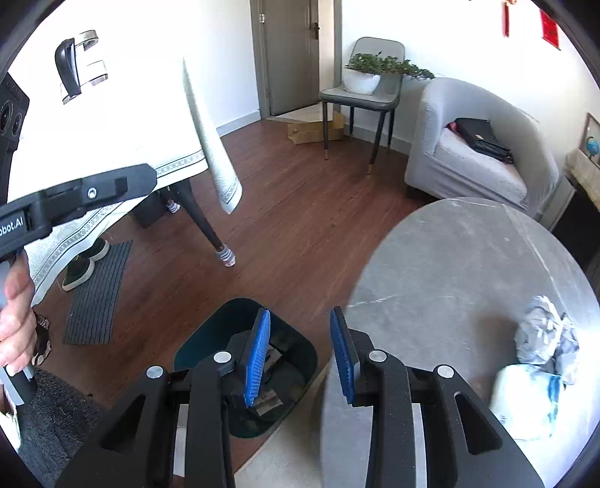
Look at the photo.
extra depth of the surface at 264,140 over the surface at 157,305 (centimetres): 88.3
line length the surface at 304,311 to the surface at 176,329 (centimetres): 44.1
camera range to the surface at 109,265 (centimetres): 86.0
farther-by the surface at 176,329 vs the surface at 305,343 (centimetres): 27.9
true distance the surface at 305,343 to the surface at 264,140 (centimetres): 162.0
